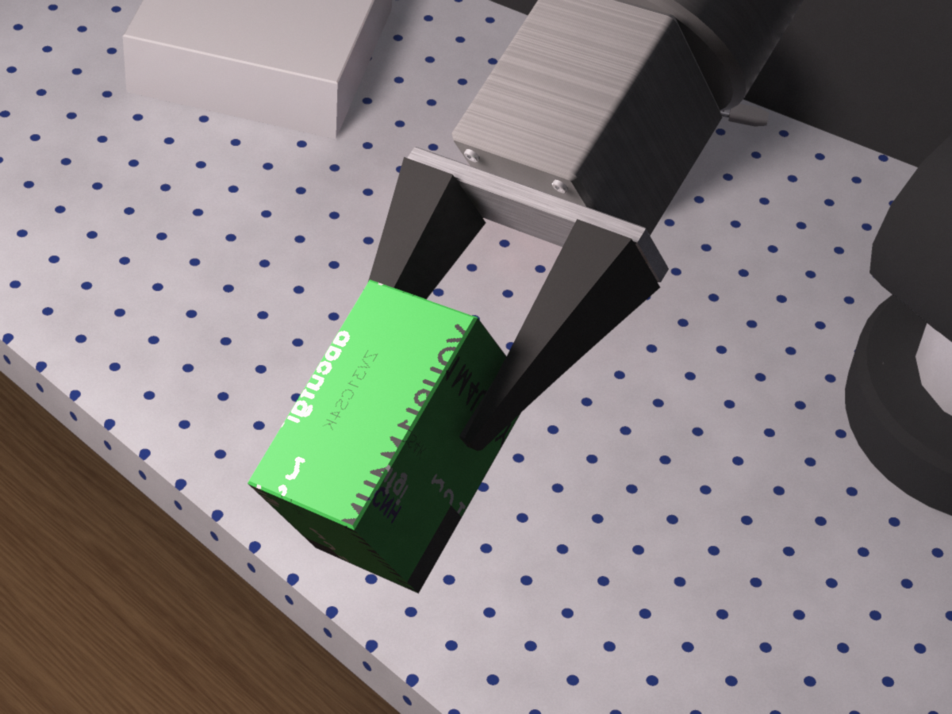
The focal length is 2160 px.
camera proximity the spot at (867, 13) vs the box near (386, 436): the box near (386, 436)
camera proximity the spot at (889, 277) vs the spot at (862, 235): the spot at (889, 277)
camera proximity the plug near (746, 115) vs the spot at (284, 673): the plug near (746, 115)
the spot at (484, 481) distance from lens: 97.7 cm
